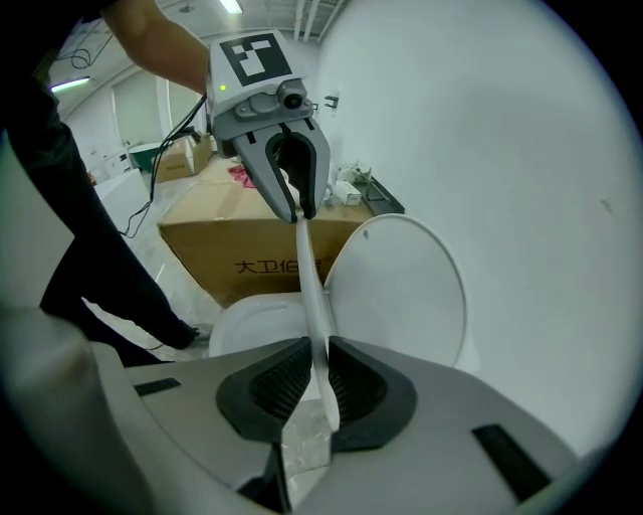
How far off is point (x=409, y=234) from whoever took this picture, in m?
0.220
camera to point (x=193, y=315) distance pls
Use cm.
74.9
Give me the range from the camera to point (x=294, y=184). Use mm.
191
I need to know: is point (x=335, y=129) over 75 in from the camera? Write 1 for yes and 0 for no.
0
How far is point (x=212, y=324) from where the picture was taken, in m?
0.695
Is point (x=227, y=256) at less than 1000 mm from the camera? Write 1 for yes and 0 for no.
1
